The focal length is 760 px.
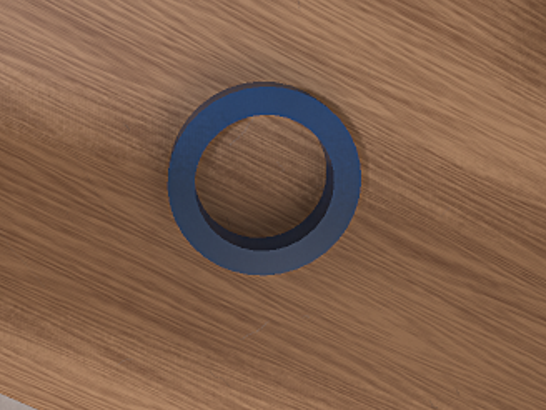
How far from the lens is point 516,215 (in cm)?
46.2

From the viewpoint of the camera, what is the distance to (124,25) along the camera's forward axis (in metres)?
0.409

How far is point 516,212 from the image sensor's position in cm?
46.2

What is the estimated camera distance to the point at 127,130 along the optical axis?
0.424 m

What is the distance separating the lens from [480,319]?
1.569 feet

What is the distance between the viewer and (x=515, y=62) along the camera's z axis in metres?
0.438
